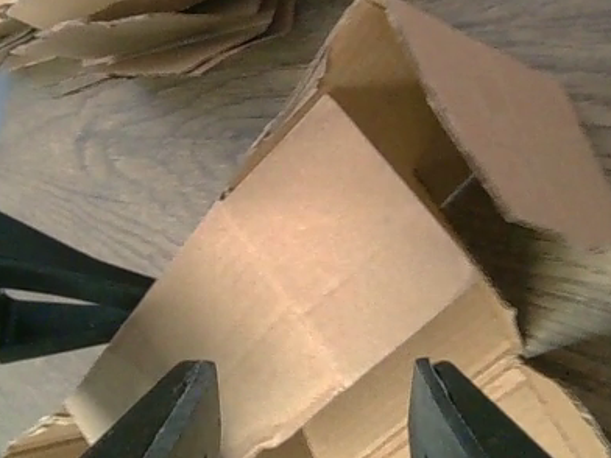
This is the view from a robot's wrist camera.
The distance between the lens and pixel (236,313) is 16.0 cm.
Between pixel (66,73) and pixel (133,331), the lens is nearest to pixel (133,331).
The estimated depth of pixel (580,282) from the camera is 19.2 cm.
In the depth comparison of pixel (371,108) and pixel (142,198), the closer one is pixel (371,108).
